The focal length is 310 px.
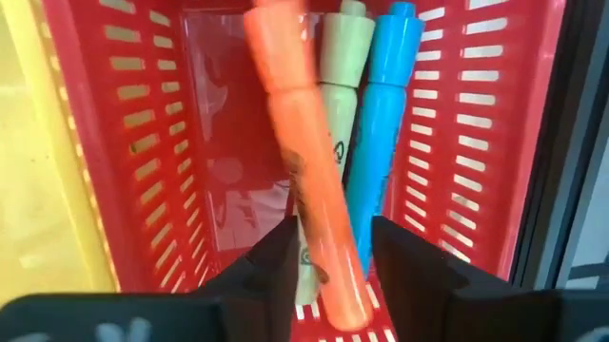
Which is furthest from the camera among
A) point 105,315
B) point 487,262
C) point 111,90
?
point 487,262

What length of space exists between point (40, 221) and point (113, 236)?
7.7 cm

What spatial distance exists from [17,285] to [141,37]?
0.123 meters

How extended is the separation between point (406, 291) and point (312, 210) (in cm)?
3.5

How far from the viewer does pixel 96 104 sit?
0.221ft

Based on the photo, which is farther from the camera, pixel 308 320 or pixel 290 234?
pixel 308 320

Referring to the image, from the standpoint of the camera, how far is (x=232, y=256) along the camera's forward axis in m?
0.141

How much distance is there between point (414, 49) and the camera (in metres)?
0.106

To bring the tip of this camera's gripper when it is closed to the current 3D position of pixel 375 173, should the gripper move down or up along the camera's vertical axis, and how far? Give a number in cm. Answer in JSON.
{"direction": "up", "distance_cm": 1.8}

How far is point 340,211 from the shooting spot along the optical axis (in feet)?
0.323

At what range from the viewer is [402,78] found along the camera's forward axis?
0.353 feet

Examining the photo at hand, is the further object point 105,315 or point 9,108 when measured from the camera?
point 9,108

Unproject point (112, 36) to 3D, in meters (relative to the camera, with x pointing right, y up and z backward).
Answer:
(-0.046, 0.032, -0.072)

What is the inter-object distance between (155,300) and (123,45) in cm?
6.8

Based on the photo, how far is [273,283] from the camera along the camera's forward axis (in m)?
0.063

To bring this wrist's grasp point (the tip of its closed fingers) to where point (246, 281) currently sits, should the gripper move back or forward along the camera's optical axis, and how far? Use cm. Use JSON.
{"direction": "back", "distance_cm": 4.7}

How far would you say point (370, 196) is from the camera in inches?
4.66

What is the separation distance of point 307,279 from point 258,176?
0.156 feet

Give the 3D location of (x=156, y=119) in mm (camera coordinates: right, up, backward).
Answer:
(-45, 16, -92)

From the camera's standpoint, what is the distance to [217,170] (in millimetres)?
130

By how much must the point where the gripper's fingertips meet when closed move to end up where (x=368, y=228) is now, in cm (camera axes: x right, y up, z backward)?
(1.4, -0.3, -1.1)

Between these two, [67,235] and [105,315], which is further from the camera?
[67,235]

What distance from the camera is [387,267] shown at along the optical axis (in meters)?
0.088

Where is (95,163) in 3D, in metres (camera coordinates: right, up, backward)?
(-0.048, 0.002, -0.069)

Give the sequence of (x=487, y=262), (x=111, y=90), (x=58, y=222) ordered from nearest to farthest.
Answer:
(x=111, y=90), (x=487, y=262), (x=58, y=222)

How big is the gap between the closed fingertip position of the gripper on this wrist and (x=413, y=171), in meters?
0.046

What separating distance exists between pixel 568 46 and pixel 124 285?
18.5cm
